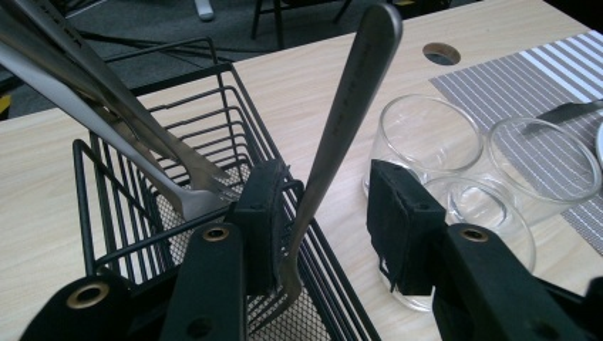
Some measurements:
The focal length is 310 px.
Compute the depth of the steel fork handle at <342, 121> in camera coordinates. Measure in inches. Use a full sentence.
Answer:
Relative to the camera, the steel fork handle at <342, 121> sits at a depth of 3.0 in.
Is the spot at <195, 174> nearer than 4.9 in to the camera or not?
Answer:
no
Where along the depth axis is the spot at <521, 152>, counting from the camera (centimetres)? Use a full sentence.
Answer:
The spot at <521, 152> appears at a camera distance of 26.5 cm.
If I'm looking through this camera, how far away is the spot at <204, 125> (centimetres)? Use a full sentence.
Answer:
The distance from the camera to the spot at <204, 125> is 32.5 cm.
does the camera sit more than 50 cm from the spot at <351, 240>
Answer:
no
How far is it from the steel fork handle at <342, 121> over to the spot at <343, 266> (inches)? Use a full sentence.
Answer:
The distance separating the steel fork handle at <342, 121> and the spot at <343, 266> is roughly 7.7 in.
